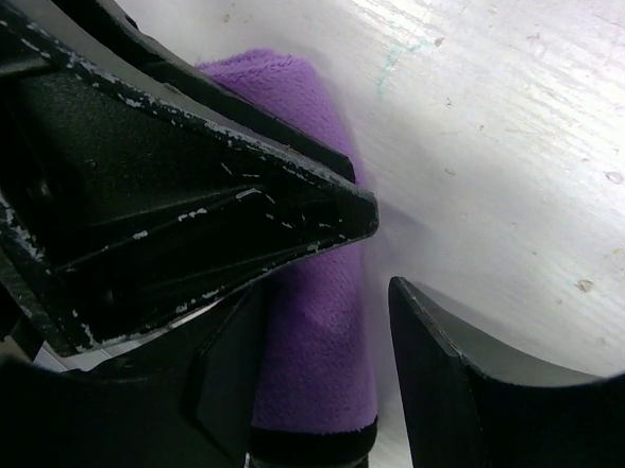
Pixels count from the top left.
[INFO] depth to the roll at (317,347) (inches): 5.5
[INFO] closer to camera (point (337,307) vs point (172,453)): point (172,453)
[INFO] 3D distance between the roll at (317,347) and point (494,307) (inches): 2.5
[INFO] closer to camera (point (390,223) vs point (184,344)): point (184,344)
[INFO] further back: point (240,206) or point (494,307): point (494,307)
[INFO] point (608,149) depth from viewpoint (inches): 4.9
[INFO] Euclidean point (184,344)–point (240,206) (inches): 1.4
